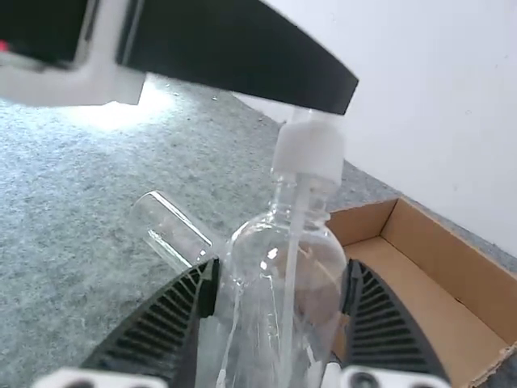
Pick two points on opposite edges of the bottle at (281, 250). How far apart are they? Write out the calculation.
Real size ~ 4.3 cm
Edges: (227, 245), (346, 258)
Size in pixels = sqrt((346 - 227)**2 + (258 - 245)**2) = 120 px
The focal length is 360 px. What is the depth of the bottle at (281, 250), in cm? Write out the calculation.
Depth = focal length * real size / size in pixels = 360 * 4.3 / 120 = 12.9 cm
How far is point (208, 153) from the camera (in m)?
0.487
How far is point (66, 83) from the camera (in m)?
0.071
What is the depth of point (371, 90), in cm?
51.3
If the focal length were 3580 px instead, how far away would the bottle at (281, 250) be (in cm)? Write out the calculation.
Depth = focal length * real size / size in pixels = 3580 * 4.3 / 120 = 128.3 cm
